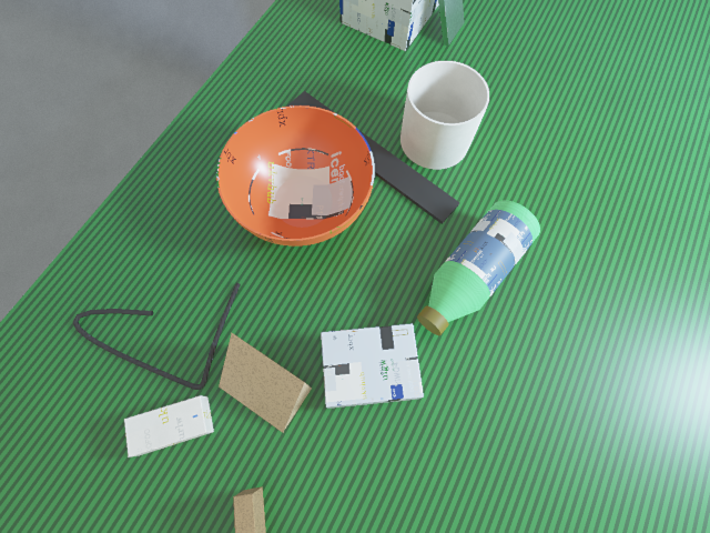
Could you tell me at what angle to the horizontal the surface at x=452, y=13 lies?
~71 degrees

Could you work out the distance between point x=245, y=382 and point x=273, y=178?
~0.241 m

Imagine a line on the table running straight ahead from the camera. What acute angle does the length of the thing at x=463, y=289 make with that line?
~40 degrees

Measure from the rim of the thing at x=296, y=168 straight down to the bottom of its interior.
~0.068 m

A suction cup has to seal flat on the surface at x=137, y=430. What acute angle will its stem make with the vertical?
~0 degrees

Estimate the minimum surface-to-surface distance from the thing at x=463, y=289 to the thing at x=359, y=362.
~0.012 m

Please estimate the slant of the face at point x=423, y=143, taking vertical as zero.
~1 degree

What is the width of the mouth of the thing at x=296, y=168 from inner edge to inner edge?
~0.161 m

